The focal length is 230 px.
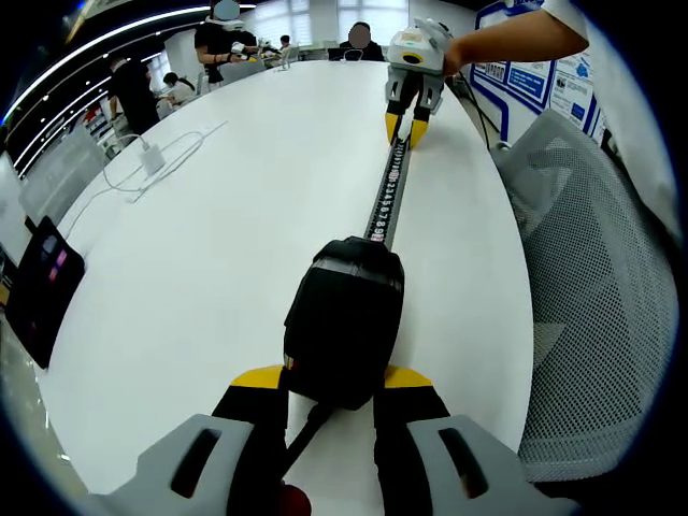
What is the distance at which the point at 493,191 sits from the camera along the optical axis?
9.96 inches

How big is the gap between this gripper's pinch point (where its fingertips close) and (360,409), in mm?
43

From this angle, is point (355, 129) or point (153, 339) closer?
point (153, 339)

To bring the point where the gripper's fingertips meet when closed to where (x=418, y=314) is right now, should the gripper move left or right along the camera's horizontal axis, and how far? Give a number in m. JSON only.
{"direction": "right", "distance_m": 0.060}

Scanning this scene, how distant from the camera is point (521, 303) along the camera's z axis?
163 millimetres

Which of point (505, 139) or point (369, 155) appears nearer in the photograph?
point (369, 155)

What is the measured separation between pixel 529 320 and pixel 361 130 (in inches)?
14.60

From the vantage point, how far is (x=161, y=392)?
0.125 meters

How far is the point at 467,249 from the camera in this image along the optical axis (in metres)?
0.199

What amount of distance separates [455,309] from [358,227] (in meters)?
0.116

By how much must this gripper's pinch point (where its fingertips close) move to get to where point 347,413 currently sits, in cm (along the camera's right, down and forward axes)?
(0.3, 4.2, 1.1)

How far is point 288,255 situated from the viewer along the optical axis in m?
0.201

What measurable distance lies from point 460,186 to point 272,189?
0.785 ft

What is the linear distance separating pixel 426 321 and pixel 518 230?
0.203 meters

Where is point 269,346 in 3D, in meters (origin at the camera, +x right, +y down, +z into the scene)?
(-0.050, 0.064, 0.156)

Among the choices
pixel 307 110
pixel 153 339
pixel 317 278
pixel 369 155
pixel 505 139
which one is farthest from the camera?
pixel 505 139

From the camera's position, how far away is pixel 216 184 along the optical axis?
0.274m

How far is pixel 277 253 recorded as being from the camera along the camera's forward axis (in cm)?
20.3

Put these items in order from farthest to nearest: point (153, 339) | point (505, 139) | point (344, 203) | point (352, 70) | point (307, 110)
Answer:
point (505, 139)
point (352, 70)
point (307, 110)
point (344, 203)
point (153, 339)

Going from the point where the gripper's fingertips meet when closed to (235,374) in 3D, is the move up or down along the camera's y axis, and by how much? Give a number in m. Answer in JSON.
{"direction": "down", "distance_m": 0.026}

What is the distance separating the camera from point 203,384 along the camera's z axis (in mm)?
136

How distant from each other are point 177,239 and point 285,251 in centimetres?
14.2

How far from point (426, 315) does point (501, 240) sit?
0.449 ft

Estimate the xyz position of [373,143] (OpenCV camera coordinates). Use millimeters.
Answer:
(56, -182, 317)

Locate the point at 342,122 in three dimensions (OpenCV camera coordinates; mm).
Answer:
(10, -262, 374)

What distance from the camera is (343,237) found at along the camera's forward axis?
0.211 meters

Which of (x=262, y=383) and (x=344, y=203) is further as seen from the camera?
(x=344, y=203)
